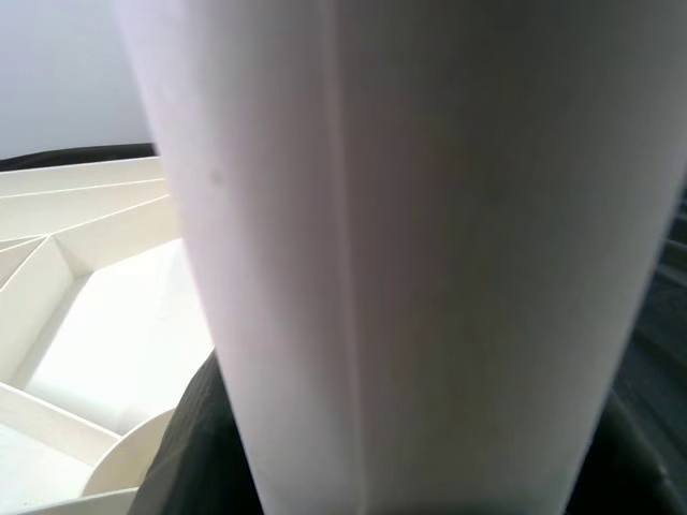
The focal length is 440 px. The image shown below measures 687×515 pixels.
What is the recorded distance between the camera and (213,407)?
0.065 m

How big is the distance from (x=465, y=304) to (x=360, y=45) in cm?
2.8

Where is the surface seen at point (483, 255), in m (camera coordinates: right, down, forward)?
(0.014, 0.000, 0.044)

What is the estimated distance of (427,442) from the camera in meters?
0.055

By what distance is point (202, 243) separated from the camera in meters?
0.050

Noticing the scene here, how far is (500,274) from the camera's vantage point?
0.147 feet

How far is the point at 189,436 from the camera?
0.200ft

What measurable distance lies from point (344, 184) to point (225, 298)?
22mm

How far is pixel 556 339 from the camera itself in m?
0.050

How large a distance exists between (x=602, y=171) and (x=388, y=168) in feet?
0.071

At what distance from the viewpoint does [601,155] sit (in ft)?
0.137

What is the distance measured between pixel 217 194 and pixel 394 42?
0.023 m

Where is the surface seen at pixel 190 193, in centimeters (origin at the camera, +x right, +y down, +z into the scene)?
(-1.7, -0.6, 4.8)

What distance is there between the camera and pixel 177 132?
4.5cm

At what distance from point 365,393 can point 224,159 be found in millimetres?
31

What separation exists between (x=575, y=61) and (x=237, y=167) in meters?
0.032

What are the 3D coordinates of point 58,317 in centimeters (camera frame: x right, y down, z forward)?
(-15.4, 3.5, 23.2)

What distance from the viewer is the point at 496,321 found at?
4.7 cm
